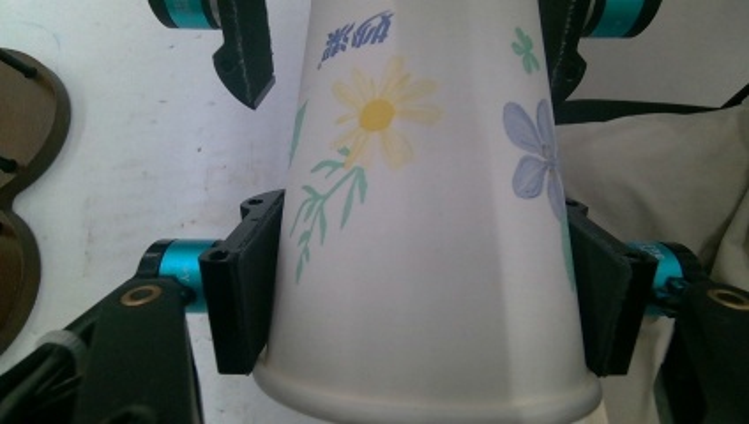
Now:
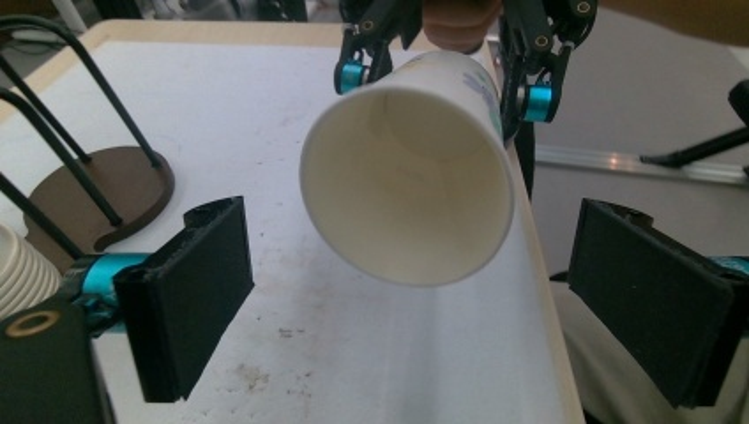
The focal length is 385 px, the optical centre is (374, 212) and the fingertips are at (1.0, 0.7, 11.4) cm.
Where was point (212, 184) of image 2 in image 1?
[118, 89]
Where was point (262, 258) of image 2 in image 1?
[207, 181]
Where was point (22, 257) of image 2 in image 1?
out of view
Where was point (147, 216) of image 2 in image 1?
[47, 151]
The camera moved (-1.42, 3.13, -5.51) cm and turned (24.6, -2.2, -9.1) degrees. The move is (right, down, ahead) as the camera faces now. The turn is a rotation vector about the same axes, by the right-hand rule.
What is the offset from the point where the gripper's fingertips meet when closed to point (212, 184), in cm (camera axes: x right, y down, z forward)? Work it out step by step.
In image 1: (118, 89)
Lens distortion: small
Corrected for the turn = (118, 89) rotated by (-24.6, 2.2, 9.1) degrees = (161, 224)
Parallax in x = 161 - 212 = -51 px
Pixels from centre = 161 - 374 = -213 px
Depth = (focal length * move right - pixels from centre * move ahead) / parallax = (385 * (-1.42) - (-213) * (-5.51)) / (-51) = (-546.7 - 1173.63) / (-51) = -1720.33 / (-51) = 33.7 cm
Right of the camera = (x - centre x) * depth / focal length = (212 - 374) * 33.7 / 385 = -14.2 cm
Down from the camera = (y - centre y) * depth / focal length = (184 - 212) * 33.7 / 385 = -2.5 cm
From the fingertips = (right, down, depth) - fingertips = (-14.2, -2.5, 33.7) - (1.0, 0.7, 11.4) = (-15.2, -3.2, 22.3) cm
If I closed now, would that point be between the fingertips? no
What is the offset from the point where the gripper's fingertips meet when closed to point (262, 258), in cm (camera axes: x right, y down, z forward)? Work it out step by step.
In image 1: (207, 181)
Lens distortion: small
Corrected for the turn = (207, 181) rotated by (-24.6, 2.2, 9.1) degrees = (211, 324)
Parallax in y = 324 - 258 = 66 px
Pixels from centre = 324 - 212 = 112 px
Depth = (focal length * move down - pixels from centre * move ahead) / parallax = (385 * 3.13 - 112 * (-5.51)) / 66 = (1205.05 - (-617.12)) / 66 = 1822.17 / 66 = 27.6 cm
Right of the camera = (x - centre x) * depth / focal length = (262 - 374) * 27.6 / 385 = -8.0 cm
Down from the camera = (y - centre y) * depth / focal length = (258 - 212) * 27.6 / 385 = 3.3 cm
From the fingertips = (right, down, depth) - fingertips = (-8.0, 3.3, 27.6) - (1.0, 0.7, 11.4) = (-9.0, 2.6, 16.2) cm
If I closed now, would that point be between the fingertips? no
